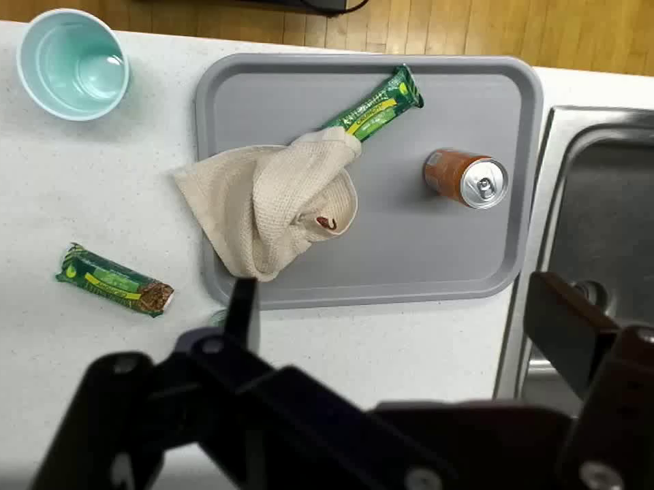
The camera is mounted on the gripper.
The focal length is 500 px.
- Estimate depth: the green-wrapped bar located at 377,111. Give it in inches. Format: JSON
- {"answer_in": 22.4}
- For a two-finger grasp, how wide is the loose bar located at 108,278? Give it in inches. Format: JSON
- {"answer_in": 1.7}
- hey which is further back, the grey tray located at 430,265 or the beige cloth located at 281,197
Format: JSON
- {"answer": "grey tray"}
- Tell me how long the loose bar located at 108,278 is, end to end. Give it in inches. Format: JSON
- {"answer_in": 5.1}
